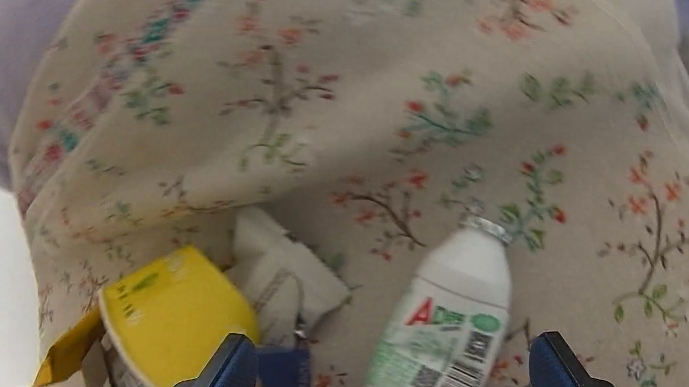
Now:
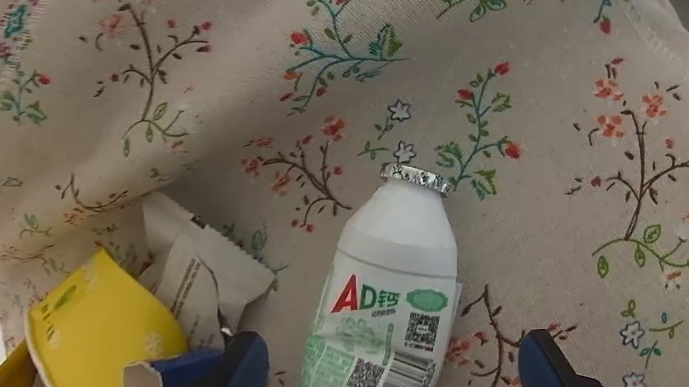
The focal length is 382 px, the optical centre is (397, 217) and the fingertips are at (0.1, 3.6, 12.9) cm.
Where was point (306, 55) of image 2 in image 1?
[418, 121]
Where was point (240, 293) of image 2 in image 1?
[319, 303]
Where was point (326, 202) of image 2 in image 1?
[405, 238]
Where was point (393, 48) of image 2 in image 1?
[485, 127]
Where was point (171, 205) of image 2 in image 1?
[267, 219]
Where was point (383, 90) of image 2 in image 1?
[463, 154]
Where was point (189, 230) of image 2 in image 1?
[282, 244]
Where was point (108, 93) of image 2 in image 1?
[234, 114]
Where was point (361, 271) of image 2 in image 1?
[436, 294]
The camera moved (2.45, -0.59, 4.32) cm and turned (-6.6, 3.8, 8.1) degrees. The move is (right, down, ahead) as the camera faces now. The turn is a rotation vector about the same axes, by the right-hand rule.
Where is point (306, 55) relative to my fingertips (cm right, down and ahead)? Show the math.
In image 1: (418, 121)
Lens distortion: too large to triangulate
Depth by eye ≈ 13.8 cm
Right of the camera ≈ -3.6 cm
Down from the camera ≈ -6.4 cm
From the fingertips = (right, down, depth) - fingertips = (-3.6, -6.4, 13.8) - (0.1, 3.6, 12.9) = (-3.7, -10.0, 0.9) cm
Between the fingers? no
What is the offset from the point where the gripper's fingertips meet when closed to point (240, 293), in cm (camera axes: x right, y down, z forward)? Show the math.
In image 1: (319, 303)
Lens distortion: too large to triangulate
Depth by eye ≈ 16.9 cm
Right of the camera ≈ -7.5 cm
Down from the camera ≈ 3.6 cm
From the fingertips = (right, down, depth) - fingertips = (-7.5, 3.6, 16.9) - (0.1, 3.6, 12.9) = (-7.6, 0.0, 4.0) cm
Between the fingers? no
